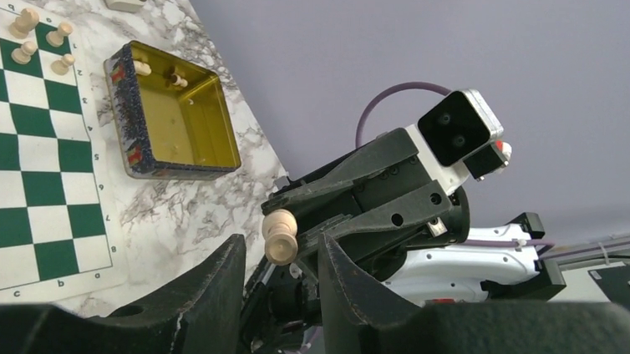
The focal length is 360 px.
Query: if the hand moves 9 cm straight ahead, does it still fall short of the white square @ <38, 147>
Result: yes
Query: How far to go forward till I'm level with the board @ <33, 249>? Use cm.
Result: 10.2 cm
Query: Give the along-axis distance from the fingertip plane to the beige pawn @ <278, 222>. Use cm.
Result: 1.3 cm
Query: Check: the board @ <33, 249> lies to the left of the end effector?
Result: yes
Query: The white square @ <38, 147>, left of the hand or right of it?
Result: left
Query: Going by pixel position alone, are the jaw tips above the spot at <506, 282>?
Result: yes
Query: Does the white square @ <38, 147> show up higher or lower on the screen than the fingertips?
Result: higher
